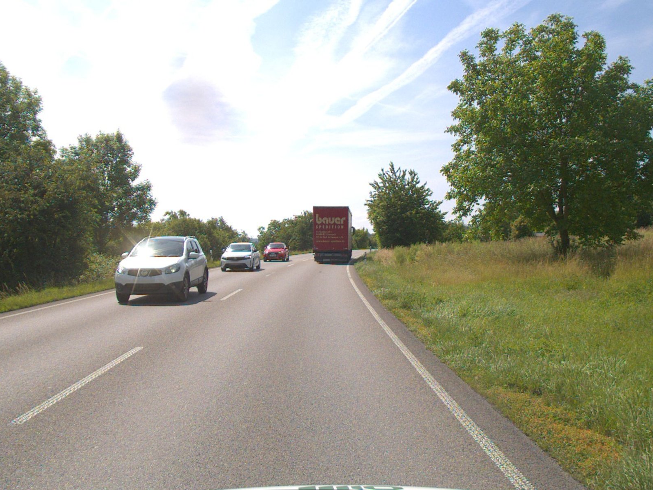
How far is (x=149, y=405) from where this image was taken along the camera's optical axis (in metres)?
6.26

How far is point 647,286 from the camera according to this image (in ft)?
49.1

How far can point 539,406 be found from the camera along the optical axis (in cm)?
622

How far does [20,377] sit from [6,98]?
28481 mm

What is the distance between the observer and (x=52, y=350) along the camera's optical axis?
9435 mm

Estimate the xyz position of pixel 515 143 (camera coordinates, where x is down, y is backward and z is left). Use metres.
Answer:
(-3.76, -25.86, -7.40)

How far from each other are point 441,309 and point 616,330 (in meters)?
4.41

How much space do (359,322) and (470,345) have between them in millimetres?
3906

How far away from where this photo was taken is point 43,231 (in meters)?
24.2

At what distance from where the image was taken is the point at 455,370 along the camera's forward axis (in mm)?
8097

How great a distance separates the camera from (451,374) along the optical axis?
7813mm

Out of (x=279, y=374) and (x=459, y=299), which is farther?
(x=459, y=299)

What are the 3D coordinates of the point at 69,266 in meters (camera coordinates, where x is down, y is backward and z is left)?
(0.80, -26.01, 10.20)

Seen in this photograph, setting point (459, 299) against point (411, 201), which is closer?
point (459, 299)

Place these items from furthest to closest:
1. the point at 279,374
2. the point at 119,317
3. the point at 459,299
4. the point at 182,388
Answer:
the point at 459,299
the point at 119,317
the point at 279,374
the point at 182,388

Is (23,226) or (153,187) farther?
(153,187)

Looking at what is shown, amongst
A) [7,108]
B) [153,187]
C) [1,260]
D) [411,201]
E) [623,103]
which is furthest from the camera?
[411,201]

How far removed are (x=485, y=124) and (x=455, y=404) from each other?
23454mm

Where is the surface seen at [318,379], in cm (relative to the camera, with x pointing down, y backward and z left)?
(145, -748, 9)

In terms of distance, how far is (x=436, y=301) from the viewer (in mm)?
15017

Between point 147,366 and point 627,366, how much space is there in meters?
5.55

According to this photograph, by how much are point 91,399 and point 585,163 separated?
24026 mm

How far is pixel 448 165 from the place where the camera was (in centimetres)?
3057
